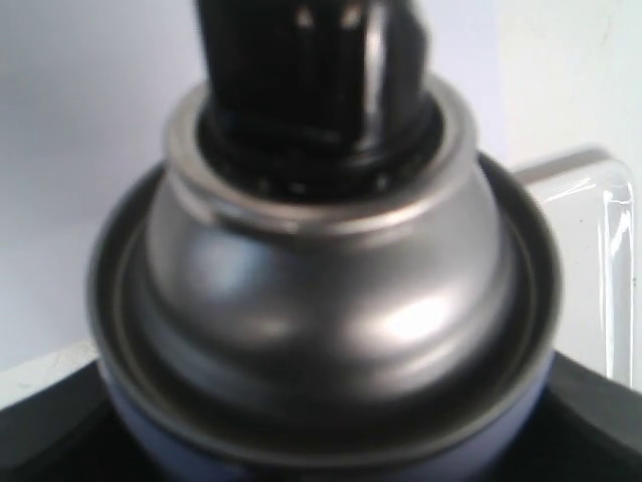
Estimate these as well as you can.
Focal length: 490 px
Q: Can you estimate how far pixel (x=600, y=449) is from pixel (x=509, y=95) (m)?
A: 0.227
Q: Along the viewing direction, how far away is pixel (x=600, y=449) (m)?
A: 0.065
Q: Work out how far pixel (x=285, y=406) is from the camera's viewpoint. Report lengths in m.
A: 0.066
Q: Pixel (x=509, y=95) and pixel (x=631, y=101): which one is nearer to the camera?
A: pixel (x=509, y=95)
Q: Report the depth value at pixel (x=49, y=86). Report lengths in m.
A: 0.158
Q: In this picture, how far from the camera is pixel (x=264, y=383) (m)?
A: 0.067
